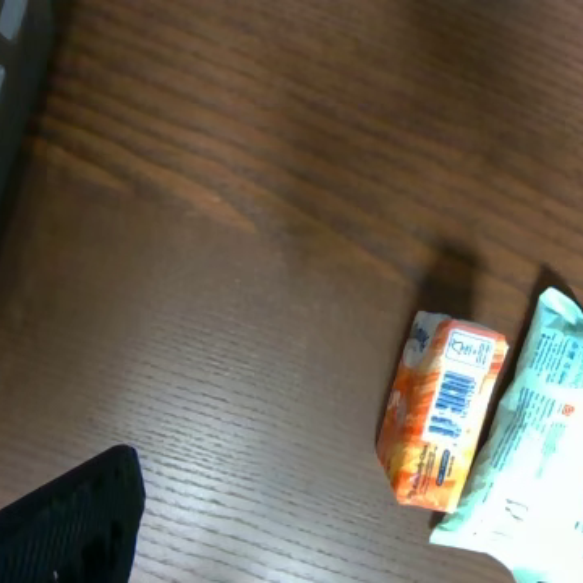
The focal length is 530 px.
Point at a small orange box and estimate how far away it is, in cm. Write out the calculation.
Location: (449, 366)
Edges: (406, 504), (464, 320)
Size in pixels = √((464 - 406)² + (504 - 320)²) = 193 px
True size ≈ 7.5 cm
Depth = focal length × true size / size in pixels = 530 × 7.5 / 193 = 20.6 cm
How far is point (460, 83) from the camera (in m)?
0.254
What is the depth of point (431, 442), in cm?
20.4
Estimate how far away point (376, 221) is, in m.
0.252
